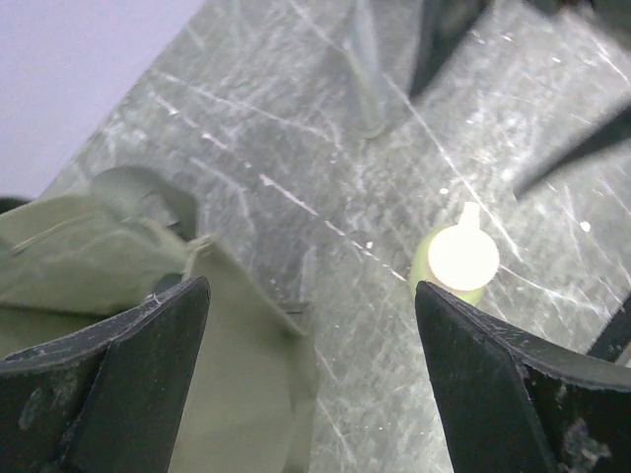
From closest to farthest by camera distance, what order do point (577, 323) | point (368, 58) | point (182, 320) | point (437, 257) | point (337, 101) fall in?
point (182, 320)
point (437, 257)
point (368, 58)
point (577, 323)
point (337, 101)

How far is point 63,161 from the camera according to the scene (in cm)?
59.0

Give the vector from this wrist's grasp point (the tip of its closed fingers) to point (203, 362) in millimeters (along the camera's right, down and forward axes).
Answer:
(-64, 51, 69)

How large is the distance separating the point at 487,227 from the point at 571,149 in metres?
0.278

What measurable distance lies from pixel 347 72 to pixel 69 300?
1.431ft

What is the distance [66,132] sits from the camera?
1.854 feet

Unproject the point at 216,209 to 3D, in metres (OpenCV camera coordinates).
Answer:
(-0.134, -0.041, 0.526)

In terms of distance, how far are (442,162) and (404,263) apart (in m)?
0.137

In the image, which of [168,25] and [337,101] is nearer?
[337,101]

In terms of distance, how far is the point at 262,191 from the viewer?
20.43 inches

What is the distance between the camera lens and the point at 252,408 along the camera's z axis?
278mm

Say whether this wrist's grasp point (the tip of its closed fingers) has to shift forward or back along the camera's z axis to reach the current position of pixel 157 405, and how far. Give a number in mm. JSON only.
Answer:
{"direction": "back", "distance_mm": 45}

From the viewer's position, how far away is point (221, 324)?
0.781ft

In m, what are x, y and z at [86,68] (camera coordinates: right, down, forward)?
(-0.317, -0.237, 0.530)

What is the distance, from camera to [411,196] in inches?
18.87

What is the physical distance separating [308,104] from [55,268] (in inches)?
14.71

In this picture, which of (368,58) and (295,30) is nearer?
(368,58)

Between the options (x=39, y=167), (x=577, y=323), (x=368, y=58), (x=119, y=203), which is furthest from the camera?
(x=39, y=167)

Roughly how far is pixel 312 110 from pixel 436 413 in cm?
40.9

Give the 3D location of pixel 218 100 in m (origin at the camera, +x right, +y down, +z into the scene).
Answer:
(-0.141, -0.205, 0.566)

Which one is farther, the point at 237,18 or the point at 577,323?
the point at 237,18

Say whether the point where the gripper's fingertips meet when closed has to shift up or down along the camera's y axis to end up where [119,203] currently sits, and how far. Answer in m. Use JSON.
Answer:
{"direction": "up", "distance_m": 0.039}

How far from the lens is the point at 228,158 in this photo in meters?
0.540

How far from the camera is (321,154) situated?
1.690ft

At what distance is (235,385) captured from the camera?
0.843 feet

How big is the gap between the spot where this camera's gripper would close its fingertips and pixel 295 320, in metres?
0.321

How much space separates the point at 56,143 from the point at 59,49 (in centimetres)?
13.7
